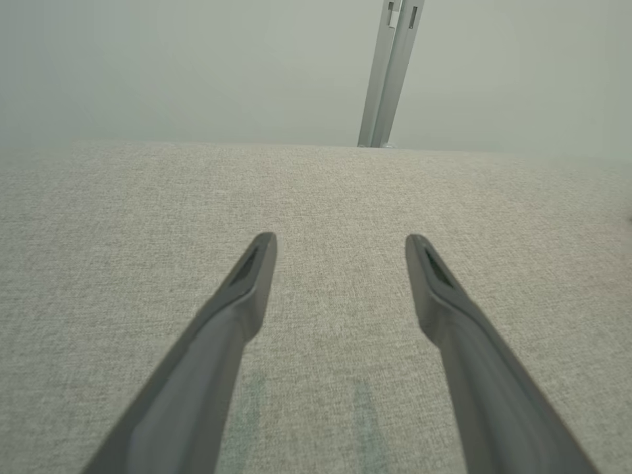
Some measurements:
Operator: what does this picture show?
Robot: two grey gripper fingers reach over an empty, pale speckled surface, with a slotted metal upright against a plain pale background.
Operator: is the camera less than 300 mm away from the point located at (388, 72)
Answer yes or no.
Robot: No.
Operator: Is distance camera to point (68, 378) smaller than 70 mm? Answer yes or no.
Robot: No.
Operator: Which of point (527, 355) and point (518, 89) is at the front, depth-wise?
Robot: Point (527, 355).
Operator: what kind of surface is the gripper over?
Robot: a pale grey-beige, fabric-like surface
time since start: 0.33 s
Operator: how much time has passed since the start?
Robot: 0.33 s have passed since the start.
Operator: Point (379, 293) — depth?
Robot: Roughly 187 mm.
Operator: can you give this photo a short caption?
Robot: open gripper above a bare surface
